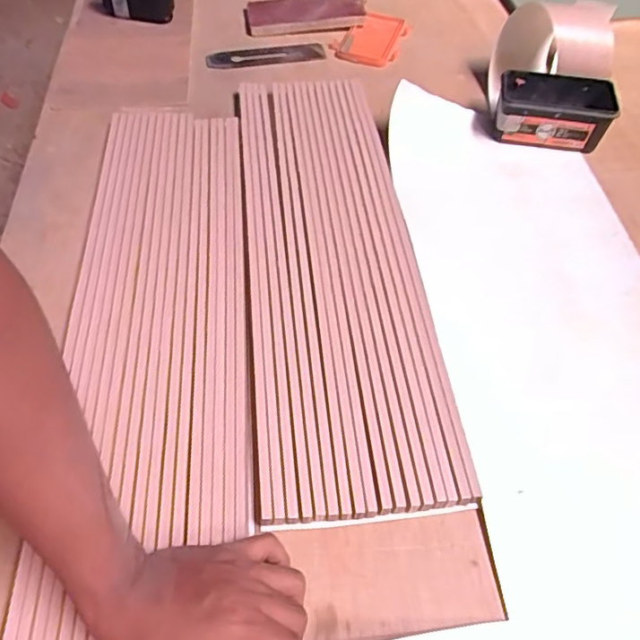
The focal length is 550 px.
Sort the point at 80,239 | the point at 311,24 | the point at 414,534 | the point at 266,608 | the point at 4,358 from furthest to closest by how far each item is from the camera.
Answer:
the point at 311,24 → the point at 80,239 → the point at 414,534 → the point at 266,608 → the point at 4,358

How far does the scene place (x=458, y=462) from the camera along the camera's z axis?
0.454m

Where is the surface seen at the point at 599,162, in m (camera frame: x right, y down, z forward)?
(0.372, -0.209, 0.734)

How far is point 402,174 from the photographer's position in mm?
742

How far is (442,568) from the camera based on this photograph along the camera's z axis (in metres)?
0.427

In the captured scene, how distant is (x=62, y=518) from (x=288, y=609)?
6.16 inches

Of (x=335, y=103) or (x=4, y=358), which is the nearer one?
(x=4, y=358)

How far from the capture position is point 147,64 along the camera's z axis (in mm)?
825

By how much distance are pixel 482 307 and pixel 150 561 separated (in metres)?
0.459

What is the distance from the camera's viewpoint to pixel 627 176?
0.732 meters

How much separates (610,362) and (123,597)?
19.67 inches

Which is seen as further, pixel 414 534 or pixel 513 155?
pixel 513 155

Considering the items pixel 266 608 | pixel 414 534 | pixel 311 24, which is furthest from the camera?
pixel 311 24

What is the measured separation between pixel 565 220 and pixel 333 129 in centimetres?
31.5

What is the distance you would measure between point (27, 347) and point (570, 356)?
0.518 m

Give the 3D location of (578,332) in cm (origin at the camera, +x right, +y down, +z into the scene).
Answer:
(27.9, 1.4, 59.4)

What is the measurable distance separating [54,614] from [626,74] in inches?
39.66

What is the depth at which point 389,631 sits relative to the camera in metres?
0.395

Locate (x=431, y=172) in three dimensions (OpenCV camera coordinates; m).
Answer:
(0.148, -0.196, 0.731)

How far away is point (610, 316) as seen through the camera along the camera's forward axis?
1.924ft

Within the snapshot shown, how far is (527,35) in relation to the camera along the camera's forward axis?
77.0 centimetres

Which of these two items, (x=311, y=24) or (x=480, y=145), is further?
(x=311, y=24)

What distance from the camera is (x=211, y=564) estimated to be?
36.9 centimetres
